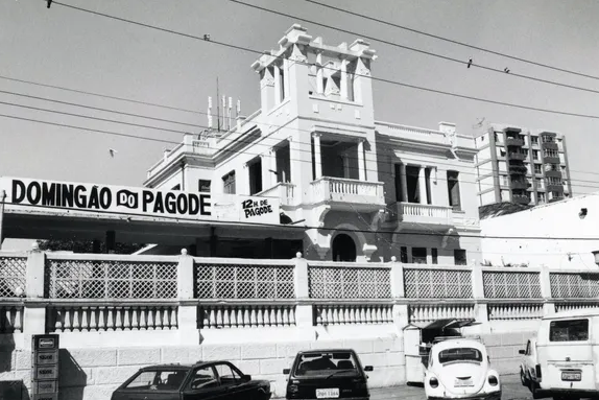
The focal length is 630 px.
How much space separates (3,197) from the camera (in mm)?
18774

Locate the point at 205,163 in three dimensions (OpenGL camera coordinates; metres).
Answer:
(-4.93, 1.91, -32.59)

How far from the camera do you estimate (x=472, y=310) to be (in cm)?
1932

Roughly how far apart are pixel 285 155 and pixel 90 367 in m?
16.3

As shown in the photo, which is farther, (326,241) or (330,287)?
(326,241)

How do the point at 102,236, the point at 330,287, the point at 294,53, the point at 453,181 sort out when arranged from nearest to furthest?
1. the point at 330,287
2. the point at 102,236
3. the point at 294,53
4. the point at 453,181

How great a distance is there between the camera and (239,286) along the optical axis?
50.3 feet

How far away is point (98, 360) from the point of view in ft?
43.7

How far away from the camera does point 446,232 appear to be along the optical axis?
29.7 meters

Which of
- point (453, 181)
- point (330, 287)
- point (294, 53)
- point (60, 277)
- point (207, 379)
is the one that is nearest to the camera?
point (207, 379)

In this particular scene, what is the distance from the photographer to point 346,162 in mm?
28228

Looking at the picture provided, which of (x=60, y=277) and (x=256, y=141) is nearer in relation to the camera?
(x=60, y=277)

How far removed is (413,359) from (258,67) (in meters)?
16.4

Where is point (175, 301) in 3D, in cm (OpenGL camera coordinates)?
(-287, -235, -1442)

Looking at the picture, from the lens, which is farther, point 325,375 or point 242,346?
point 242,346

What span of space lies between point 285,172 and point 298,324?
494 inches

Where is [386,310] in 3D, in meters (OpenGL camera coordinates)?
(2.45, -3.12, -17.59)

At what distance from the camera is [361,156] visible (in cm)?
2726

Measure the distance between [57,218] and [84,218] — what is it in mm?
888

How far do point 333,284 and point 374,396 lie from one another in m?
3.06

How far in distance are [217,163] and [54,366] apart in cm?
2074

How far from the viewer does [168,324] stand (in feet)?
47.2

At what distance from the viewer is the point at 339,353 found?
39.4ft
